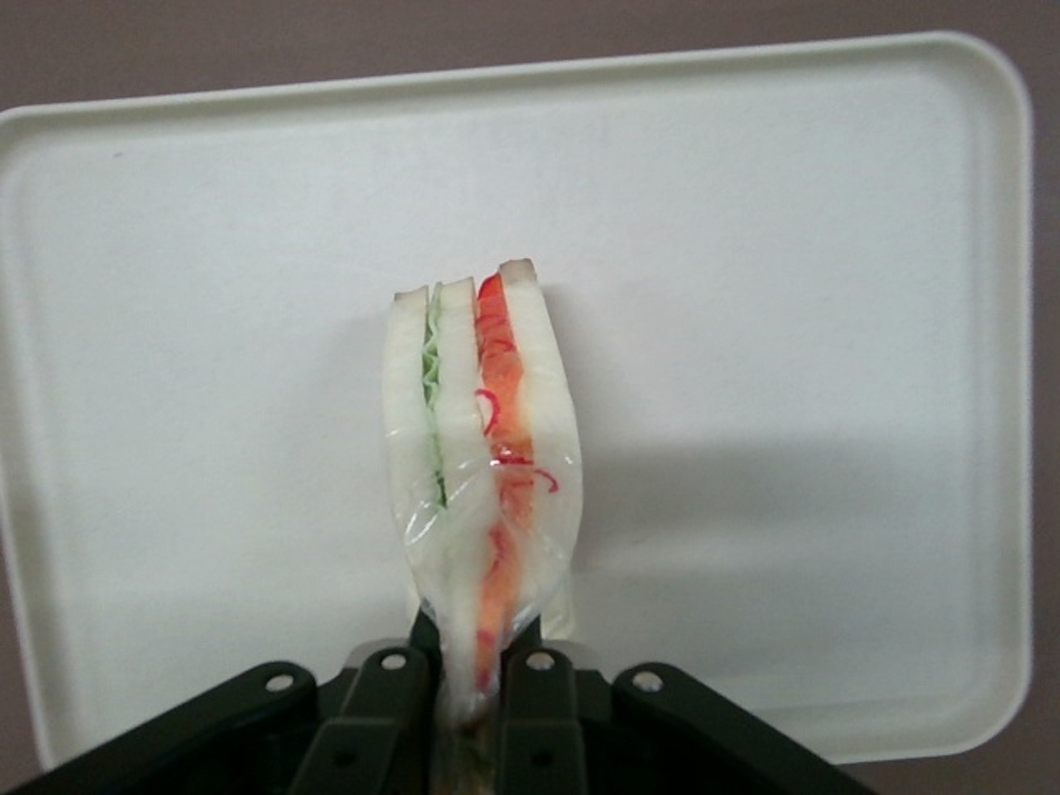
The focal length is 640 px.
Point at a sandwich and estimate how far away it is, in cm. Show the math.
Position in the image: (482, 466)
Endpoints: (393, 514), (582, 471)
Size in the image = √((582 − 393)² + (514 − 471)²) = 194 px
True size ≈ 4.9 cm
Distance = focal length × true size ÷ size in the image = 640 × 4.9 ÷ 194 = 16.2 cm
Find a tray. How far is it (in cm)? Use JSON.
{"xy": [795, 250], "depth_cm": 23.8}
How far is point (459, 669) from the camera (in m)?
0.14
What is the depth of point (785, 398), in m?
0.24
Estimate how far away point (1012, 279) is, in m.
0.24
